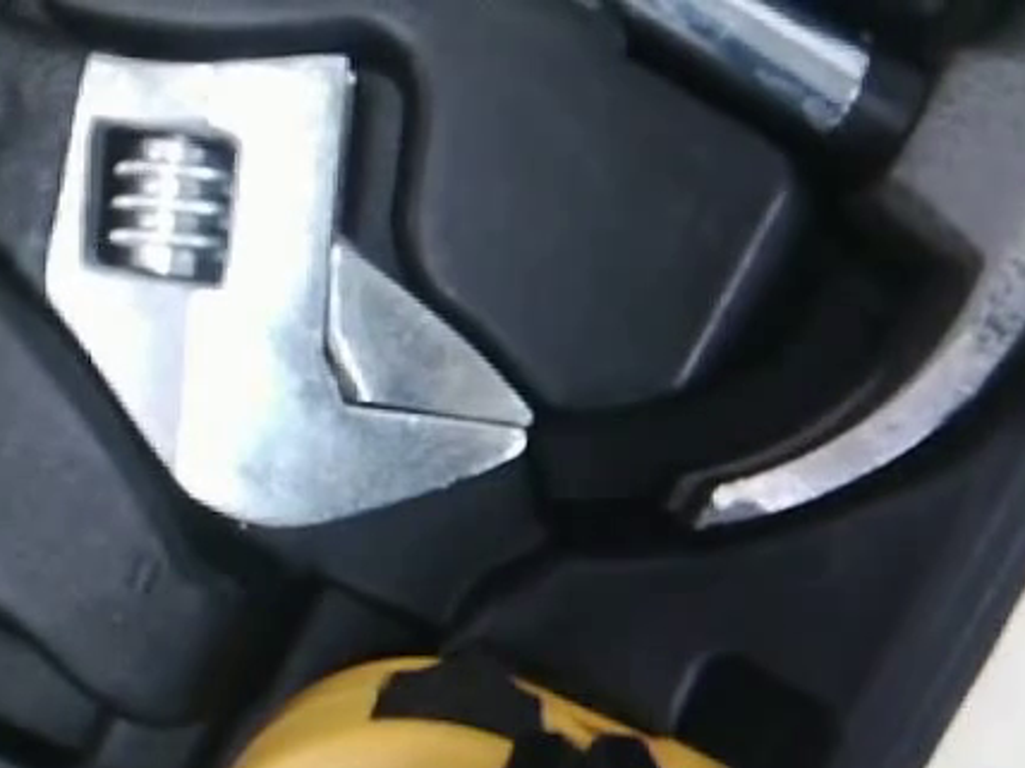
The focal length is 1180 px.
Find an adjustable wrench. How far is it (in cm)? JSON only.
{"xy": [161, 197], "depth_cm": 11.1}
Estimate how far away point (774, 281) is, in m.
0.122
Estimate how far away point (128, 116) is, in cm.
11.0
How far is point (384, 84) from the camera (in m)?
0.114
